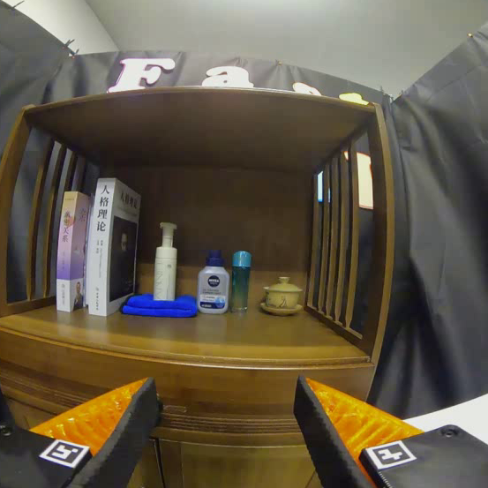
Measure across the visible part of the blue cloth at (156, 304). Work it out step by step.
True size: about 13.3 cm
Opposite edges: (125, 304), (196, 306)
Apparent size = sqrt((196 - 125)^2 + (306 - 304)^2) = 71 px
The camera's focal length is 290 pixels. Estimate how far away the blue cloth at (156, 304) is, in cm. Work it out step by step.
Depth = focal length * true size / apparent size = 290 * 13.3 / 71 = 54.3 cm
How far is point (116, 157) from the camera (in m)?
0.581
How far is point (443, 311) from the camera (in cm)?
81.4
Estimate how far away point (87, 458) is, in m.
0.062
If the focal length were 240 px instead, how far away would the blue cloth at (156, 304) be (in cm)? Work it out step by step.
Depth = focal length * true size / apparent size = 240 * 13.3 / 71 = 45.0 cm
